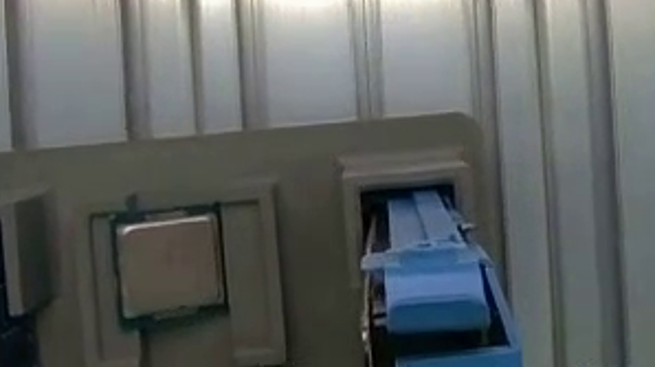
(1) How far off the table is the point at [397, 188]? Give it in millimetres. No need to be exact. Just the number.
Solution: 41
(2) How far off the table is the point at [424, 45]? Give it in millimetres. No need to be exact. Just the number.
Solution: 0
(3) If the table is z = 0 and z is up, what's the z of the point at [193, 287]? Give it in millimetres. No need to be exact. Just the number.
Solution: 18
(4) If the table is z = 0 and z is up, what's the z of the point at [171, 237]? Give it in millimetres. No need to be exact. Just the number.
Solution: 19
